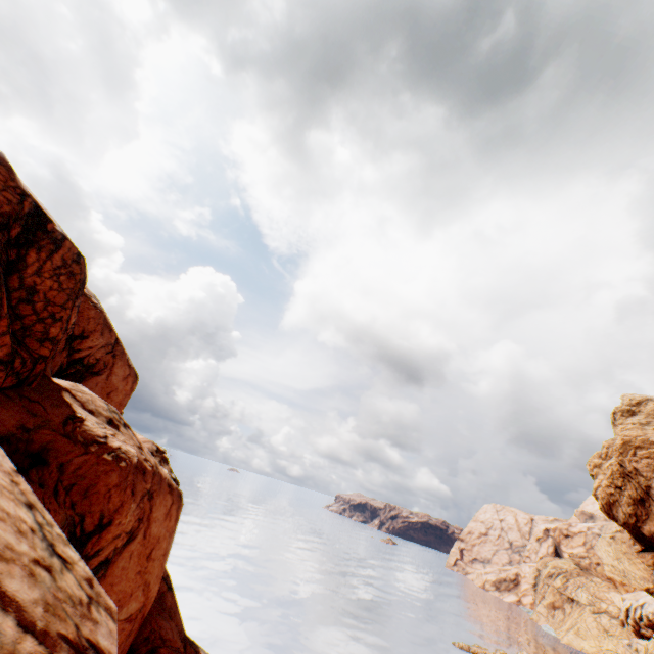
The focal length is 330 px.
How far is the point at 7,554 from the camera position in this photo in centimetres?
355

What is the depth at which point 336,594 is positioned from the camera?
5772cm

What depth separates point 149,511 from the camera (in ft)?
60.8

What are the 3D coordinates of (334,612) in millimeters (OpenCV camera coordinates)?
(1156, 43071, 49312)

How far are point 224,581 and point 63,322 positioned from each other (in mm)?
51907

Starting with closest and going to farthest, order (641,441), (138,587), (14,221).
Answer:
(14,221) → (138,587) → (641,441)

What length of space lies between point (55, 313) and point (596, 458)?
64.7 metres

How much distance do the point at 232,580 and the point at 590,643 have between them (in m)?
76.7

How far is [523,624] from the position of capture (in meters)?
74.8

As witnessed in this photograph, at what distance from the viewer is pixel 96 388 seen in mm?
28172

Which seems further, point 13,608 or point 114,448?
point 114,448

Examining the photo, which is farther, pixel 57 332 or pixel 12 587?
pixel 57 332

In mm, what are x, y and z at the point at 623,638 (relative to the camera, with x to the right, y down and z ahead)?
(61164, 64112, 67375)

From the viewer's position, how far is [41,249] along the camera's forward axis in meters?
12.0

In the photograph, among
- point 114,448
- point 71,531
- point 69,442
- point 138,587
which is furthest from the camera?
point 138,587

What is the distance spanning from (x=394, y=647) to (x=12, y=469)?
57.5m

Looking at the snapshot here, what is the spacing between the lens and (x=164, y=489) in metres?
20.4

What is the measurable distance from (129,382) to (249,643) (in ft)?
98.7

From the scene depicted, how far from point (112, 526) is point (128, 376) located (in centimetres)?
2253

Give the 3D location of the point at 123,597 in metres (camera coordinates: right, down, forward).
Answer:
(-10.51, 13.94, 16.86)

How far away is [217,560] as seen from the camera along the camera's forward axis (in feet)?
187

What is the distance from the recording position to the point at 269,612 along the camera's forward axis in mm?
42844

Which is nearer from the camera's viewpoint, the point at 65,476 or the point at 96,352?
the point at 65,476
